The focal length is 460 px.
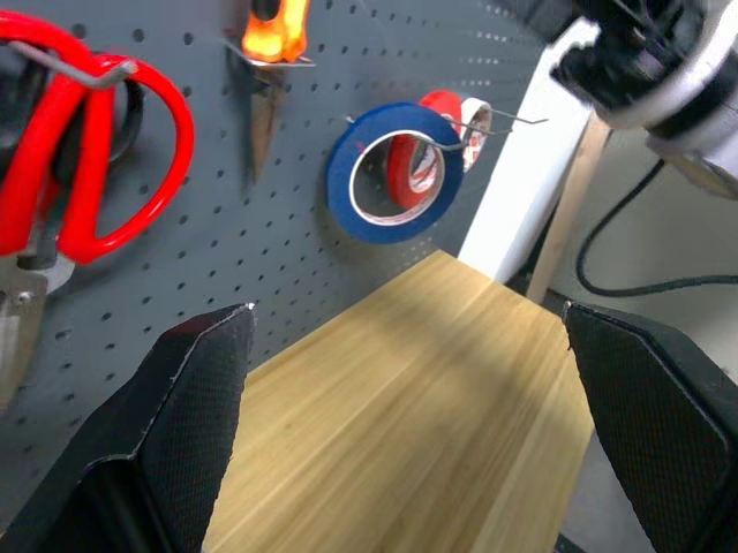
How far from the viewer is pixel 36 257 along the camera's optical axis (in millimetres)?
178

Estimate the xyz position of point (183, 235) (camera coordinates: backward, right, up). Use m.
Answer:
(-0.276, -0.111, 0.027)

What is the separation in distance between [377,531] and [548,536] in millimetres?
131

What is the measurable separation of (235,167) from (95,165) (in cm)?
12.0

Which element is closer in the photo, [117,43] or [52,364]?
[117,43]

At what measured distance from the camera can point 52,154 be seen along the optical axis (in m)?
0.153

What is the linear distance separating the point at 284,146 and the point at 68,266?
6.19 inches

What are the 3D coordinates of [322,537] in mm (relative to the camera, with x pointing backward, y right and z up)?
(-288, -28, -167)

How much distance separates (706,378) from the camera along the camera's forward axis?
6.7 centimetres

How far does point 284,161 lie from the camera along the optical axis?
31.2 centimetres

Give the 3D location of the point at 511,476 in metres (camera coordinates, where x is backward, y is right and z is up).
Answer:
(-0.360, 0.117, -0.159)

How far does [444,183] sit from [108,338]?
11.99 inches

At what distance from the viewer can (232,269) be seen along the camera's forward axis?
33.2 cm

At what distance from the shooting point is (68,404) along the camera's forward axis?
27.7 cm

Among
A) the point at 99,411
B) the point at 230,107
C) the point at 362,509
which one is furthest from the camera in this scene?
the point at 362,509

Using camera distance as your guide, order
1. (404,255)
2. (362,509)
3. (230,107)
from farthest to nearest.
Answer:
(404,255) > (362,509) > (230,107)

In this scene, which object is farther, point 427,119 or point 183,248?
point 427,119

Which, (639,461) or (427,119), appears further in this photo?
(427,119)

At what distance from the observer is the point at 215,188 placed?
0.903ft

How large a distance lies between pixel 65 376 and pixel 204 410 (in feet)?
0.794

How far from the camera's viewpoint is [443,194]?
44.0 cm

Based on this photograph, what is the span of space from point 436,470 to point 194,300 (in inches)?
8.74

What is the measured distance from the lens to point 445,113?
0.416m
